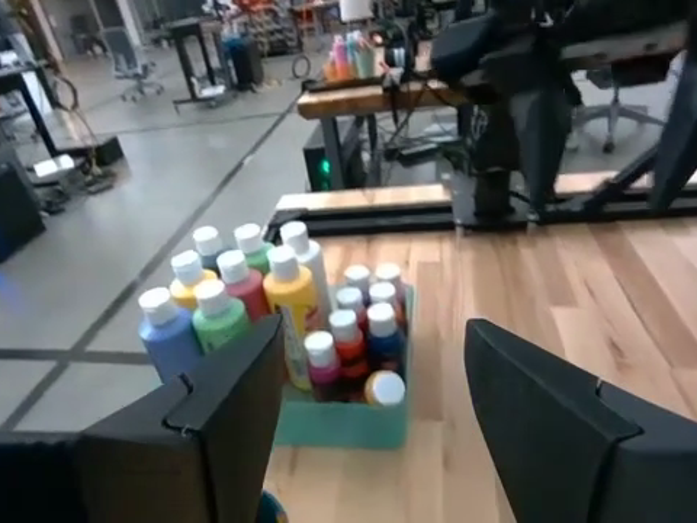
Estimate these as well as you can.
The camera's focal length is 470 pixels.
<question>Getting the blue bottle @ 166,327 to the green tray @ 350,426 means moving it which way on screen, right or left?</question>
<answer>right</answer>
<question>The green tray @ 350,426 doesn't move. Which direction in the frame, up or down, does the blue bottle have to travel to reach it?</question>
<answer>down</answer>
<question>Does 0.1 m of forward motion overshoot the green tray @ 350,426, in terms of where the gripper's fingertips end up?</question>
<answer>No.</answer>
